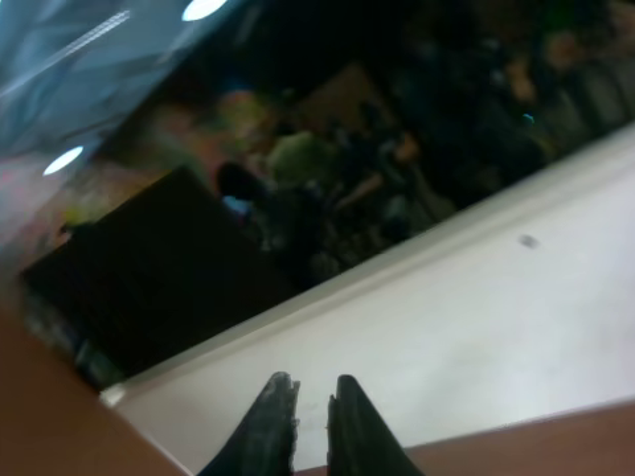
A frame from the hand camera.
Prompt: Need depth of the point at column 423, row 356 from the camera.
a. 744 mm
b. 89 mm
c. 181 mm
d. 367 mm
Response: a

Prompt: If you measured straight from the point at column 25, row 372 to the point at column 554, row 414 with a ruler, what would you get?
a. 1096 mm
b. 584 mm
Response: a

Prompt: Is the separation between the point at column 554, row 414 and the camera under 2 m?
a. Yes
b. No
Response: a

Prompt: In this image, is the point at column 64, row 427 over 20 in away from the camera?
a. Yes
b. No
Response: a

